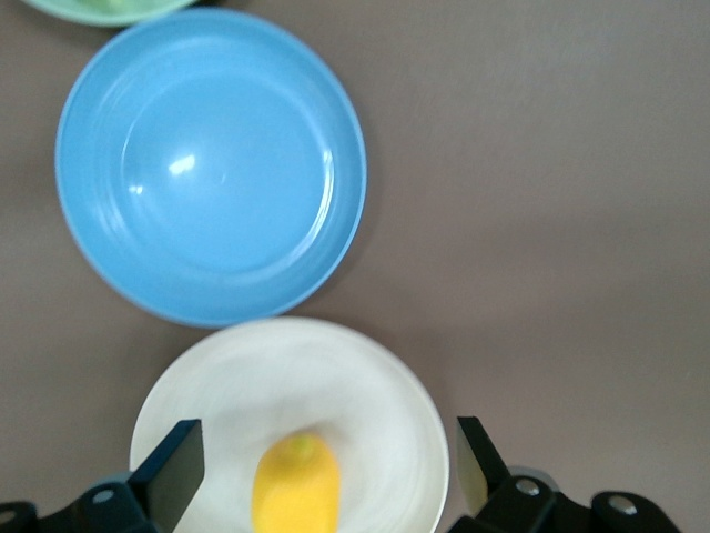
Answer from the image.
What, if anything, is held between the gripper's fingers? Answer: The gripper doesn't appear to be holding anything, as its fingers are wide open.
Please say distance from gripper finger tip until the lemon at column 295, row 489. Tell me briefly. Answer: I estimate 13 cm.
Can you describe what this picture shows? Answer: Seen from above, a blue plate and a white plate with a yellow object on it rest on a plain brownish-grey surface, with part of a pale green dish at the top edge and two black gripper fingers at the bottom.
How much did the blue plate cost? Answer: I can't tell from the photo what the blue plate cost.
Is the spot at column 366, row 389 leftward or rightward of the gripper? Tell me briefly. Answer: That's right.
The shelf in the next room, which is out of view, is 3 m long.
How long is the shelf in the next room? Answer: The shelf in the next room is 3 m long.
